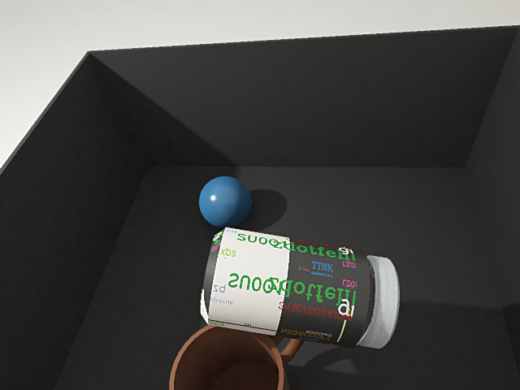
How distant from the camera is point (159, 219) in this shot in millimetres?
459

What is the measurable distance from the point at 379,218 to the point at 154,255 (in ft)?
0.814

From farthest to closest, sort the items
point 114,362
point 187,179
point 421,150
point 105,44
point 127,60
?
point 105,44 > point 187,179 > point 421,150 > point 127,60 > point 114,362

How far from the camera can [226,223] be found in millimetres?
409

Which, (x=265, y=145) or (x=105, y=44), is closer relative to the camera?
(x=265, y=145)

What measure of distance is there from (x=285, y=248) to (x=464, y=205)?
0.263m

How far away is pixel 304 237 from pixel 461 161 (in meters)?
0.201

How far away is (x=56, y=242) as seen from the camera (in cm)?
35.1

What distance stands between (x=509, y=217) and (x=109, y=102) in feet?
1.340

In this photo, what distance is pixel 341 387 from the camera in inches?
12.56

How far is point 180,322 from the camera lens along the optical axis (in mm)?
374

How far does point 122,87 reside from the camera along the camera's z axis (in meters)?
0.422

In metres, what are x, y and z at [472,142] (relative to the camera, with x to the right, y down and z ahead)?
(0.228, -0.056, 0.417)

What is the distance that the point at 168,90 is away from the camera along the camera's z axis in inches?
16.42

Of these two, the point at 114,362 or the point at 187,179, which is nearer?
the point at 114,362

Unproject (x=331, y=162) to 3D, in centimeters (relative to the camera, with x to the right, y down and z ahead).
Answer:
(8.6, -4.0, 46.8)

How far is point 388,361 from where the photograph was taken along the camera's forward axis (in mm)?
327
